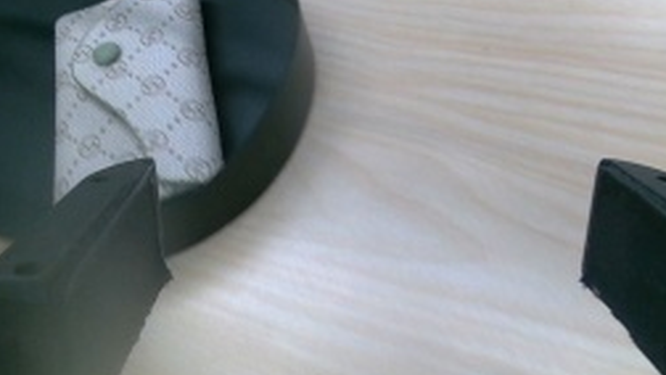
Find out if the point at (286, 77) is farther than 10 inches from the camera no
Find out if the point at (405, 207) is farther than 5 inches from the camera yes
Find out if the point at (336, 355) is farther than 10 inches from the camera no
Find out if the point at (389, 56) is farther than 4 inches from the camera yes
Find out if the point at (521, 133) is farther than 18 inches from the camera no
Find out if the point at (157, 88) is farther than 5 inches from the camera yes
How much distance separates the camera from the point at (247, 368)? 7.2 inches
